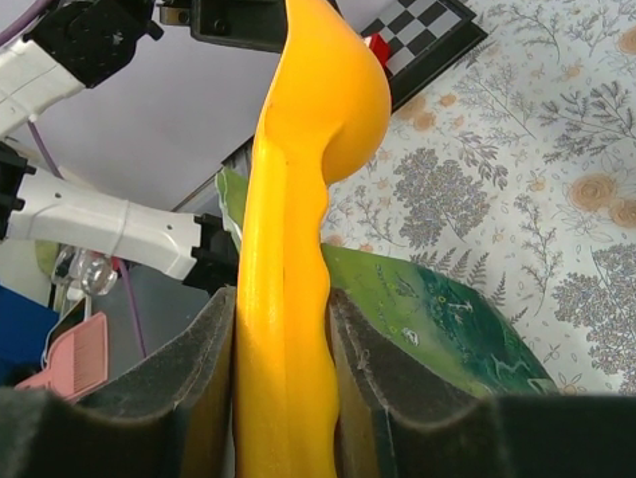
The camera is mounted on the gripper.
Report the point-to-point distance between point x=57, y=24 and point x=585, y=313.
Options: 101.6 centimetres | 46.9 centimetres | 21.7 centimetres
46.9 centimetres
Report the point-to-point distance between point x=523, y=124 and point x=26, y=337.
Options: 456.3 centimetres | 233.0 centimetres
233.0 centimetres
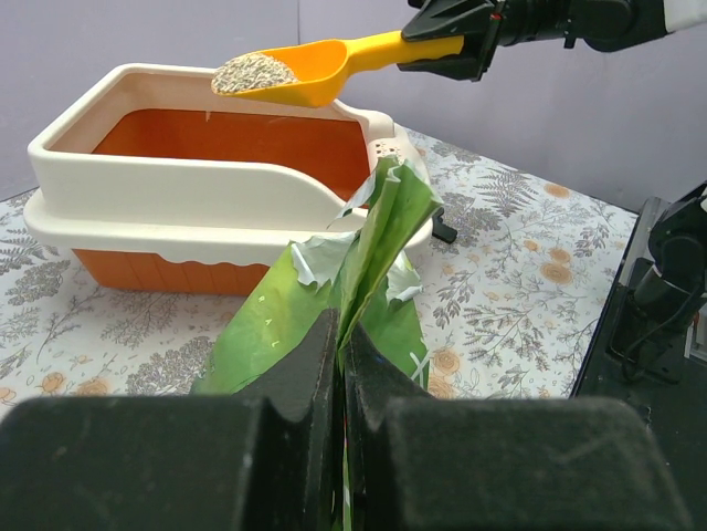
Report the point-to-point distance between point x=565, y=184 and point x=433, y=371.
Options: 30.0 centimetres | 51.9 centimetres | 89.8 centimetres | 17.3 centimetres
51.9 centimetres
Report the point-to-point distance between point x=29, y=167 and point x=260, y=263.
Options: 45.0 centimetres | 95.4 centimetres
45.0 centimetres
